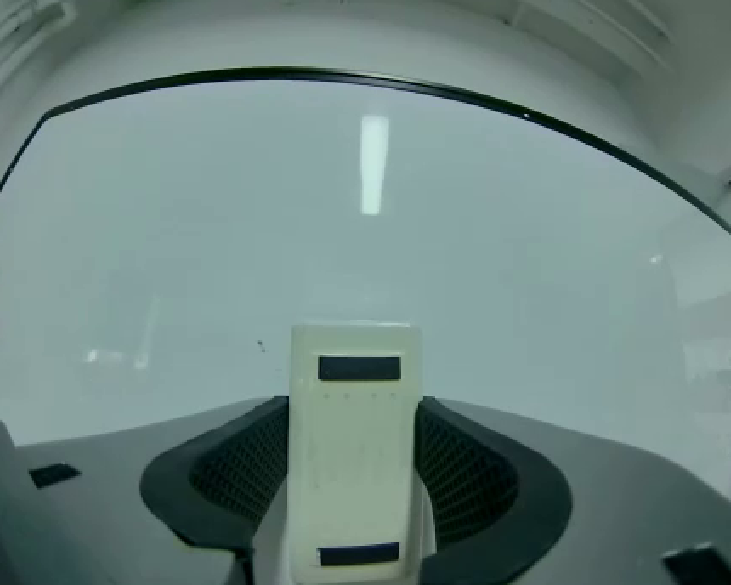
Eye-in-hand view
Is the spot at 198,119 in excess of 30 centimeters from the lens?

No

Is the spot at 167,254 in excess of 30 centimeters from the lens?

No

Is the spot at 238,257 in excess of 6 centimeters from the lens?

Yes

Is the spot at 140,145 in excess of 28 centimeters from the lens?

No

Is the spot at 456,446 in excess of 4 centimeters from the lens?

Yes

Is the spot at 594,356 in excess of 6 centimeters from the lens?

Yes

